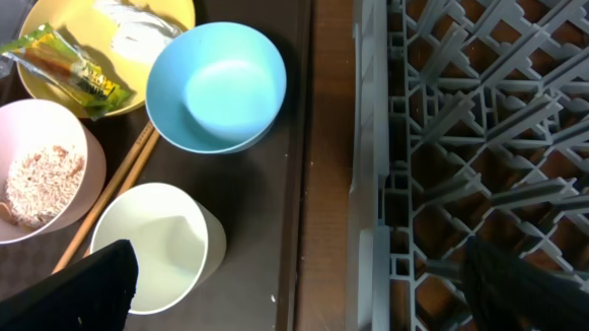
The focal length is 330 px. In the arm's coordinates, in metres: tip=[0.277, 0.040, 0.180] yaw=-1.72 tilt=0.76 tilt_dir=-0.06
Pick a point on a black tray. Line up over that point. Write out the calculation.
Black tray: at (244, 184)
Spot straight below the gripper: (310, 261)
Gap right in the image: about -0.057 m
Gap up in the image: about 0.064 m
Image right, in the arm's axes = (cos(yaw), sin(yaw)) = (cos(-1.72), sin(-1.72)) = (-0.149, -0.989)
Image up, in the arm's axes = (-sin(yaw), cos(yaw)) = (0.989, -0.149)
Move = gap right * image right + gap up * image up = -0.057 * (-0.149, -0.989) + 0.064 * (0.989, -0.149) = (0.072, 0.047) m
Goal = tip + move = (0.277, 0.040) + (0.072, 0.047) = (0.349, 0.087) m
Length of the move = sqrt(0.072^2 + 0.047^2) = 0.086 m
Lined up already (within 0.02 m)? 0.086 >= 0.02, so no
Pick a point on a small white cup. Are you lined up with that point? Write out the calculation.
Small white cup: at (154, 217)
Spot straight below the gripper: (310, 261)
Gap right in the image: about -0.119 m
Gap up in the image: about 0.031 m
Image right, in the arm's axes = (cos(yaw), sin(yaw)) = (cos(-1.72), sin(-1.72)) = (-0.149, -0.989)
Image up, in the arm's axes = (-sin(yaw), cos(yaw)) = (0.989, -0.149)
Move = gap right * image right + gap up * image up = -0.119 * (-0.149, -0.989) + 0.031 * (0.989, -0.149) = (0.048, 0.113) m
Goal = tip + move = (0.277, 0.040) + (0.048, 0.113) = (0.325, 0.153) m
Length of the move = sqrt(0.048^2 + 0.113^2) = 0.123 m
Lined up (within 0.02 m)? 0.123 >= 0.02, so no
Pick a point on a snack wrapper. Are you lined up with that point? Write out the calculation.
Snack wrapper: at (42, 51)
Spot straight below the gripper: (310, 261)
Gap right in the image: about -0.265 m
Gap up in the image: about 0.195 m
Image right, in the arm's axes = (cos(yaw), sin(yaw)) = (cos(-1.72), sin(-1.72)) = (-0.149, -0.989)
Image up, in the arm's axes = (-sin(yaw), cos(yaw)) = (0.989, -0.149)
Move = gap right * image right + gap up * image up = -0.265 * (-0.149, -0.989) + 0.195 * (0.989, -0.149) = (0.232, 0.233) m
Goal = tip + move = (0.277, 0.040) + (0.232, 0.233) = (0.509, 0.273) m
Length of the move = sqrt(0.232^2 + 0.233^2) = 0.329 m
Lined up (within 0.02 m)? 0.329 >= 0.02, so no
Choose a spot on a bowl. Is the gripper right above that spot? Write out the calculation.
Bowl: at (217, 77)
Spot straight below the gripper: (310, 261)
Gap right in the image: about -0.087 m
Gap up in the image: about 0.166 m
Image right, in the arm's axes = (cos(yaw), sin(yaw)) = (cos(-1.72), sin(-1.72)) = (-0.149, -0.989)
Image up, in the arm's axes = (-sin(yaw), cos(yaw)) = (0.989, -0.149)
Move = gap right * image right + gap up * image up = -0.087 * (-0.149, -0.989) + 0.166 * (0.989, -0.149) = (0.177, 0.061) m
Goal = tip + move = (0.277, 0.040) + (0.177, 0.061) = (0.454, 0.101) m
Length of the move = sqrt(0.177^2 + 0.061^2) = 0.187 m
Lined up (within 0.02 m)? 0.187 >= 0.02, so no
